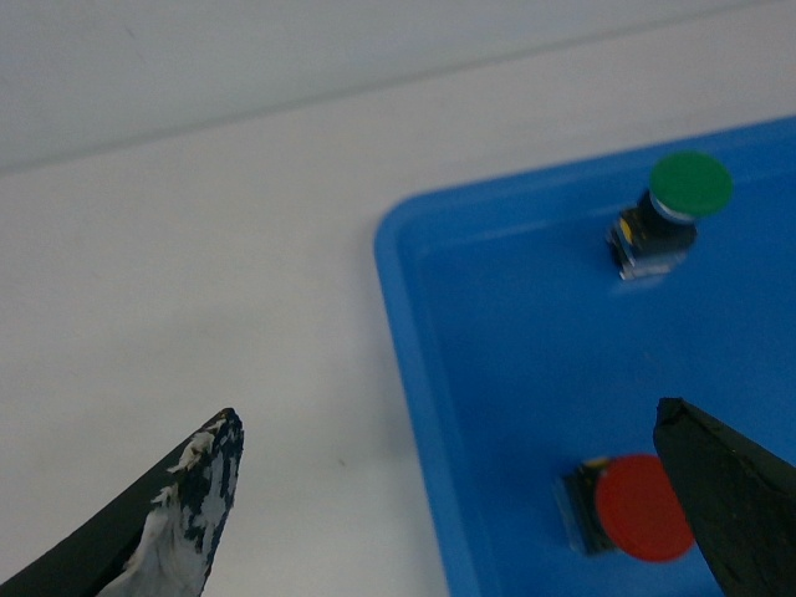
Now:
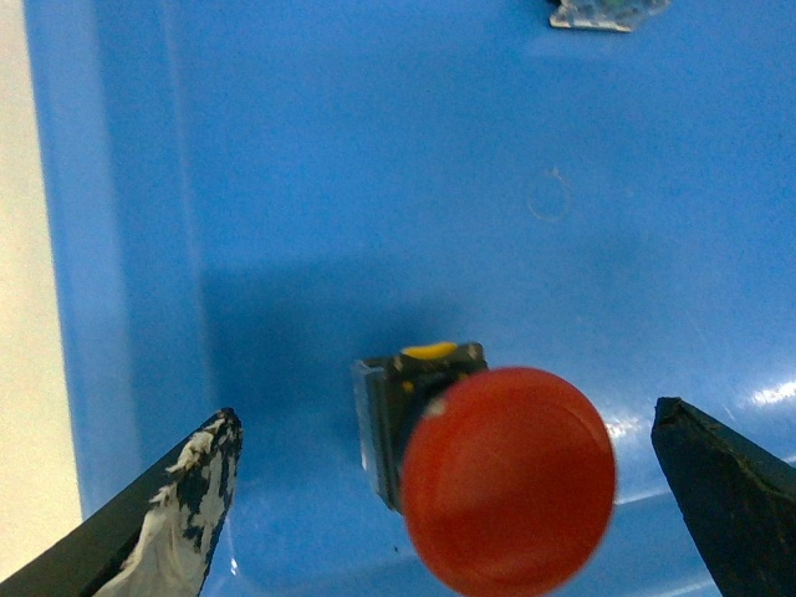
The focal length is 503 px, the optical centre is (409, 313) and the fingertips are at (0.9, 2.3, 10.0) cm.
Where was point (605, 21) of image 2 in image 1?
[653, 270]
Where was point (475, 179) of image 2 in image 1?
[599, 367]
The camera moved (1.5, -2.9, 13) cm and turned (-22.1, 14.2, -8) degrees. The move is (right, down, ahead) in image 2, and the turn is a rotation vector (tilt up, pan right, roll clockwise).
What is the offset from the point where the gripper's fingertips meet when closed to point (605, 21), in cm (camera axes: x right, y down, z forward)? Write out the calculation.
Match in image 1: (653, 270)
Lens distortion: small
Without the rotation = (653, 270) rotated by (22.1, -14.2, 8) degrees = (545, 99)
Parallax in y = 99 - 21 = 78 px
Pixels from centre = 99 - 313 = -214 px
Depth = (focal length * move down - pixels from centre * move ahead) / parallax = (503 * (-2.9) - (-214) * 13) / 78 = (-1458.7 - (-2782)) / 78 = 1323.3 / 78 = 17.0 cm
Right of the camera: about 6.6 cm
Down from the camera: about -10.1 cm
From the fingertips = (right, down, depth) - fingertips = (6.6, -10.1, 17.0) - (0.9, 2.3, 10.0) = (5.7, -12.4, 7.0) cm
Between the fingers? no
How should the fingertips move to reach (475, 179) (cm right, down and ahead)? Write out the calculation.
Match in image 1: (599, 367)
Lens distortion: small
Without the rotation = (599, 367) rotated by (22.1, -14.2, 8) degrees = (473, 188)
Parallax in y = 188 - 179 = 9 px, too small to triangulate
Estimated depth: about 16.0 cm
Right of the camera = (x - centre x) * depth / focal length = (475 - 409) * 16.0 / 503 = 2.1 cm
Down from the camera = (y - centre y) * depth / focal length = (179 - 313) * 16.0 / 503 = -4.3 cm
From the fingertips = (right, down, depth) - fingertips = (2.1, -4.3, 16.0) - (0.9, 2.3, 10.0) = (1.2, -6.6, 6.0) cm
Between the fingers? no
